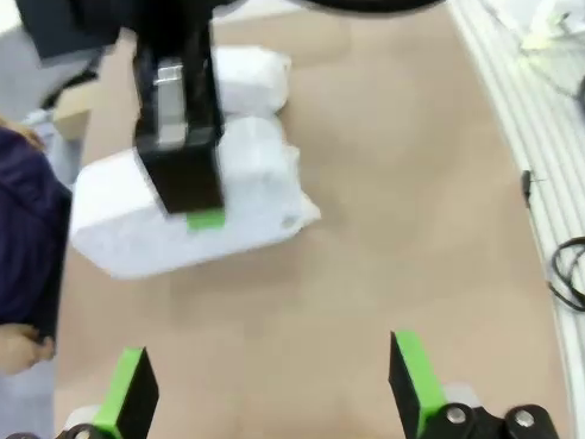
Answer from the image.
depth to the wrapped clock near (269, 187) ... 23 cm
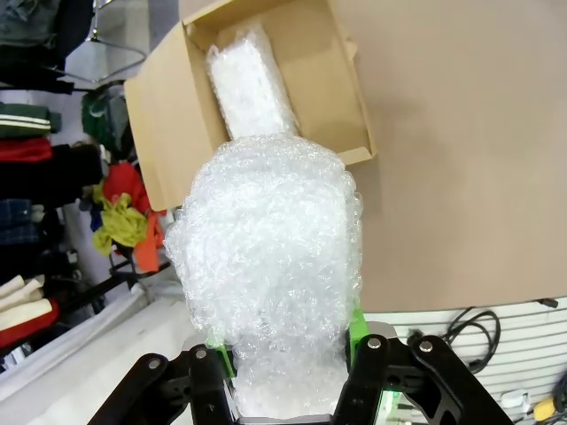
depth to the wrapped clock near (270, 274) ... 11 cm
